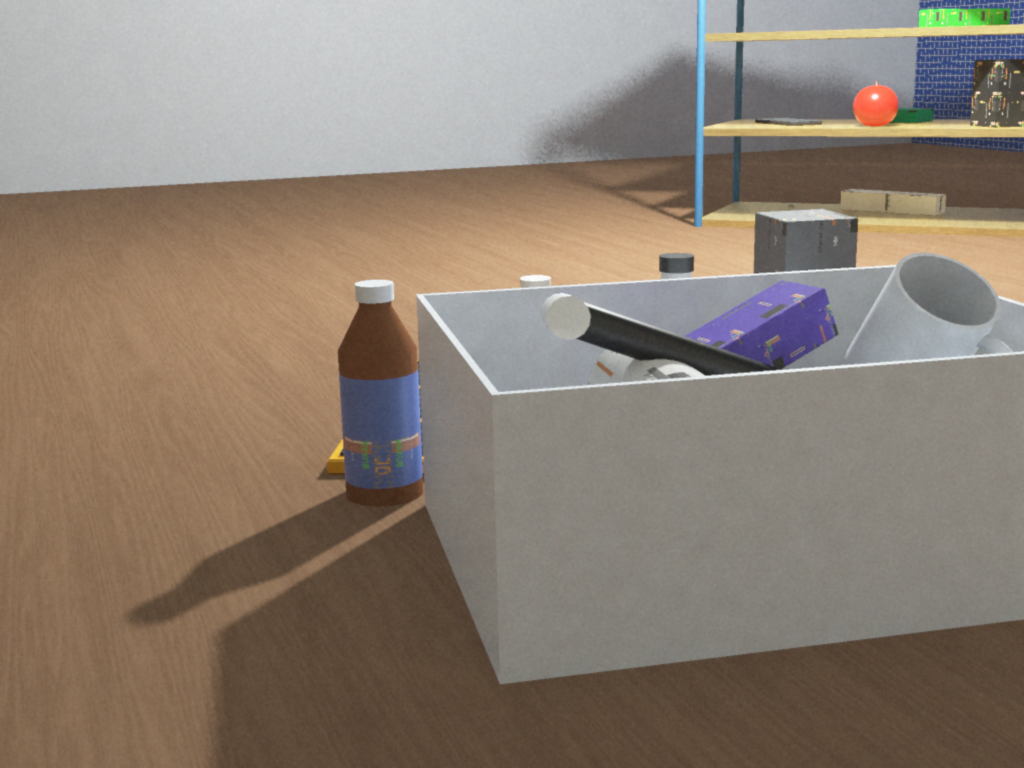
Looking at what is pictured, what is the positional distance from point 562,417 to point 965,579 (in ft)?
0.91

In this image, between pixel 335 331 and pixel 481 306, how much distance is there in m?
0.70

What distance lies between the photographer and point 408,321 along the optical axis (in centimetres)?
167.7

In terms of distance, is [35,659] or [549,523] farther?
[35,659]

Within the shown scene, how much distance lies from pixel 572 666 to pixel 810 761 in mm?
148

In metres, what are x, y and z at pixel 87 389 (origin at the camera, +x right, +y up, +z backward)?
(-0.466, -0.006, -1.365)

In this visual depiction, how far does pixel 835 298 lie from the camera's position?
3.324 feet

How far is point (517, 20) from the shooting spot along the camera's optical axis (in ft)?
12.84

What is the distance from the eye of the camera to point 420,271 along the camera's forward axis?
2.07m

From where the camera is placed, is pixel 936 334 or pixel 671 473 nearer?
pixel 671 473

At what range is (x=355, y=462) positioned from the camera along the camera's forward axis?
98.4cm

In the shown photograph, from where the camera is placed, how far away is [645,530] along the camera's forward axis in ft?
2.29

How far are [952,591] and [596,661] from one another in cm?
22.4

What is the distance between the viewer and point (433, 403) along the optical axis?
894 millimetres

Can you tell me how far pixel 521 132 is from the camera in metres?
4.00

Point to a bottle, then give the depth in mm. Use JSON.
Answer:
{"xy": [380, 402], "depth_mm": 965}

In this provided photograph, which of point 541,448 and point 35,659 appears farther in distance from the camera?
point 35,659

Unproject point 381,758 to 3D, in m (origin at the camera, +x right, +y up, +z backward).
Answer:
(-0.066, -0.190, -0.632)
